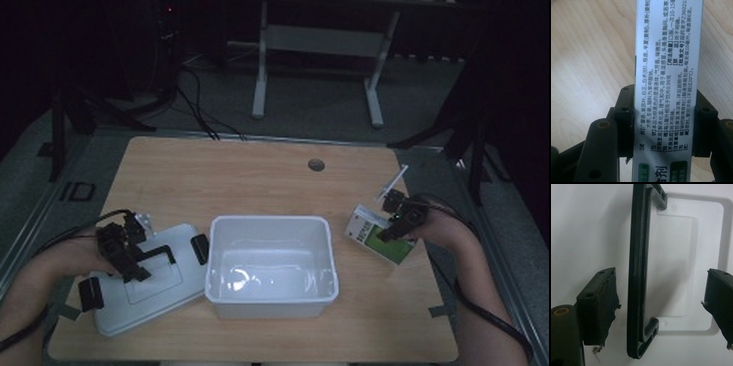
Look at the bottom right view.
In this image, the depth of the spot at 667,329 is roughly 15.5 centimeters.
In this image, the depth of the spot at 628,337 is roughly 8.6 centimeters.
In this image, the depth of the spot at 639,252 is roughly 7.2 centimeters.
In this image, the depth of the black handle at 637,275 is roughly 7.4 centimeters.
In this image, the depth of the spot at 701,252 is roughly 14.8 centimeters.
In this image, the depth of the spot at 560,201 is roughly 14.1 centimeters.
